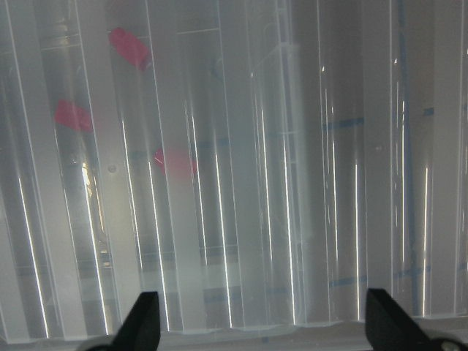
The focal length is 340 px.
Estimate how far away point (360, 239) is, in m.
0.521
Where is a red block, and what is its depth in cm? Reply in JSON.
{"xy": [126, 43], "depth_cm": 45.7}
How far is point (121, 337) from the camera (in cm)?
11.2
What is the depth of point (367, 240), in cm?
52.1
